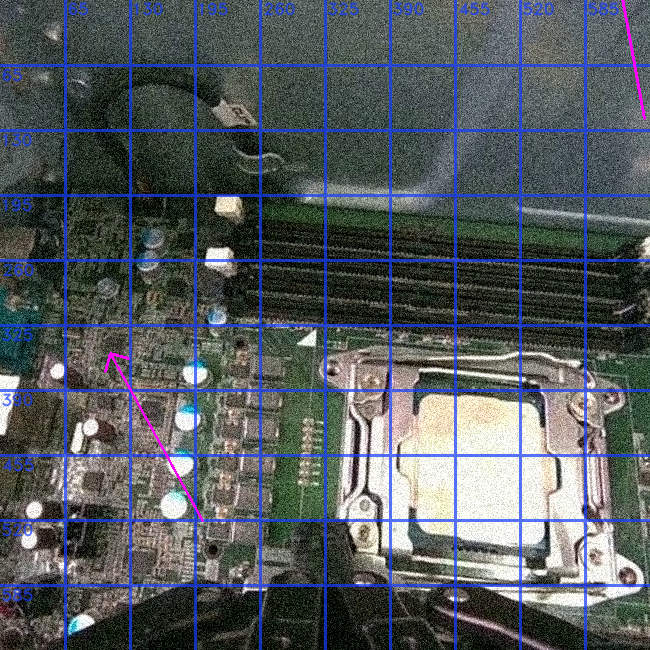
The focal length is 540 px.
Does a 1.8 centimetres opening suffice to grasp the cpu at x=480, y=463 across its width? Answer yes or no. No.
